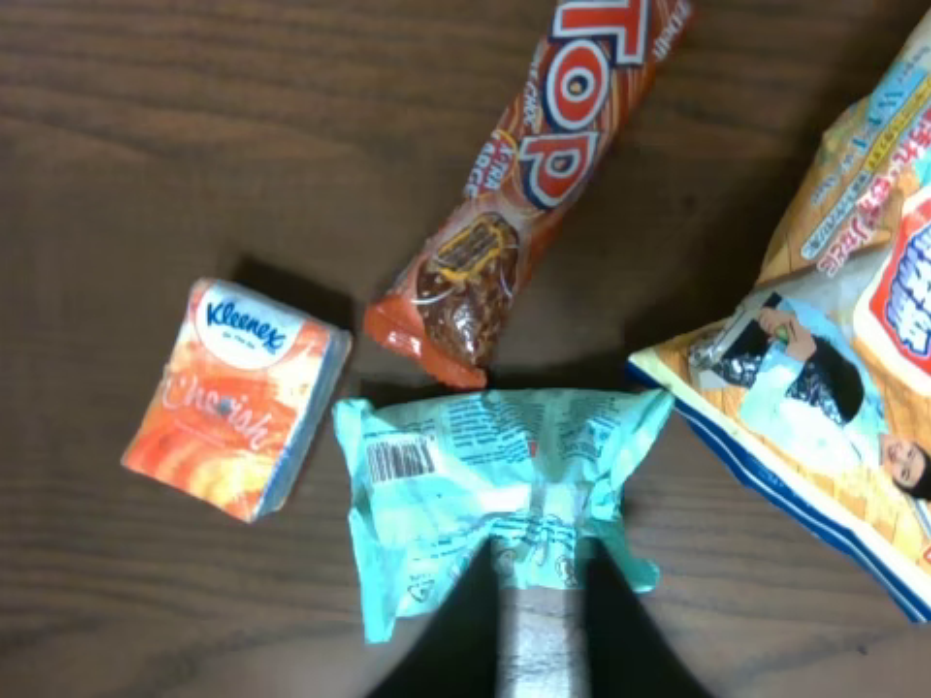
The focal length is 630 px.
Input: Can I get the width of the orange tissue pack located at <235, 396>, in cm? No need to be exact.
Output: Looks like 5 cm.
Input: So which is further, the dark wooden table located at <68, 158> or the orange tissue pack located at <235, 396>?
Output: Farther: the dark wooden table
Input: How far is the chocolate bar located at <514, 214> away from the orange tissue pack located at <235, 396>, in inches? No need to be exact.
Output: Best guess: 4 in.
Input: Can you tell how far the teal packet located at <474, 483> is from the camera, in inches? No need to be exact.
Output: Close to 8 in.
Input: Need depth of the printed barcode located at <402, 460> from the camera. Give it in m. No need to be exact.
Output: Close to 0.21 m.
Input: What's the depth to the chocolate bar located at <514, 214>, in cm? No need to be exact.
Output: Approximately 22 cm.
